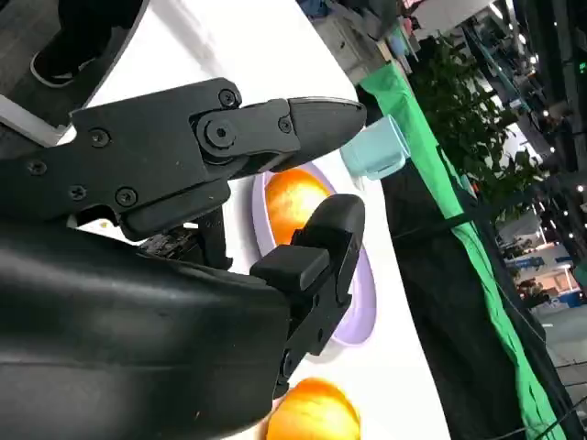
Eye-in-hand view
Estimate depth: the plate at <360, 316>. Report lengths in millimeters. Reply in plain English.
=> Seen from the camera, the plate at <360, 316> lies at a depth of 361 millimetres.
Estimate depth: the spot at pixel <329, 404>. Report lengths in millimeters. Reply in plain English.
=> Seen from the camera, the spot at pixel <329, 404> lies at a depth of 212 millimetres.
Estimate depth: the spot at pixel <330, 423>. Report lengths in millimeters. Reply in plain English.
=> Seen from the camera, the spot at pixel <330, 423> lies at a depth of 203 millimetres.
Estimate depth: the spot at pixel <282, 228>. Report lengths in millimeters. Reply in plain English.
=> Seen from the camera, the spot at pixel <282, 228> lies at a depth of 303 millimetres.
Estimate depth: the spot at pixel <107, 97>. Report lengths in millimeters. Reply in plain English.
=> Seen from the camera, the spot at pixel <107, 97> lies at a depth of 226 millimetres.
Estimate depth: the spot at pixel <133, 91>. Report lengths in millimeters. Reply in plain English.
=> Seen from the camera, the spot at pixel <133, 91> lies at a depth of 244 millimetres.
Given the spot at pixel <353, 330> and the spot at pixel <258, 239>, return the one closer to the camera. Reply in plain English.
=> Measured from the camera, the closer of the spot at pixel <353, 330> and the spot at pixel <258, 239> is the spot at pixel <258, 239>.
